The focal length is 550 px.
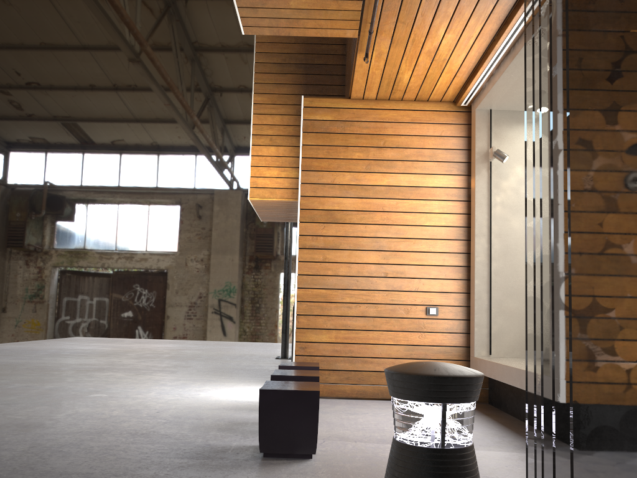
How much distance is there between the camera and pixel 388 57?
4780 millimetres

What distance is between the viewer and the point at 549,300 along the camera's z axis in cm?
118

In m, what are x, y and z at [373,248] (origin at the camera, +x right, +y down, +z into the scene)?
(0.56, -0.19, 5.57)

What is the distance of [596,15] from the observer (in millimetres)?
1097

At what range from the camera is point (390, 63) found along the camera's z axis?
193 inches

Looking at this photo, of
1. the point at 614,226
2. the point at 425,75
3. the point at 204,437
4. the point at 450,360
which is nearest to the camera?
the point at 614,226

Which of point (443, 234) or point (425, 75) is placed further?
point (443, 234)

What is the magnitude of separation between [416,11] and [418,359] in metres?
3.16

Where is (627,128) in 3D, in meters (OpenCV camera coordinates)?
(0.60, -0.27, 1.08)

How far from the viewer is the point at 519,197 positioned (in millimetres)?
5433

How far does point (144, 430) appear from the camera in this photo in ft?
12.4

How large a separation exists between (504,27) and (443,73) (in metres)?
0.90

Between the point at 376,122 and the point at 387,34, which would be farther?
the point at 376,122

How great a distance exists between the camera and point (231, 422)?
414cm

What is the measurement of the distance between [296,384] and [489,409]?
8.11 ft

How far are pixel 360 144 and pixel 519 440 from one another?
3.23m

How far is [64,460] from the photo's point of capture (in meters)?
2.96

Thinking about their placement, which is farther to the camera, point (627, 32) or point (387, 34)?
point (387, 34)

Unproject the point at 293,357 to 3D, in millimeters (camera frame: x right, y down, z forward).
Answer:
(-244, 904, 5476)

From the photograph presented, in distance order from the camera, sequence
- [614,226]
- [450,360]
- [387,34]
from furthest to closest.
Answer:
[450,360]
[387,34]
[614,226]

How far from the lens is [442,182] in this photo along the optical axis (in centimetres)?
563

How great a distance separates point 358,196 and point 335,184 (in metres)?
0.27

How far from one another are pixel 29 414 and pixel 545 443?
4.14 meters
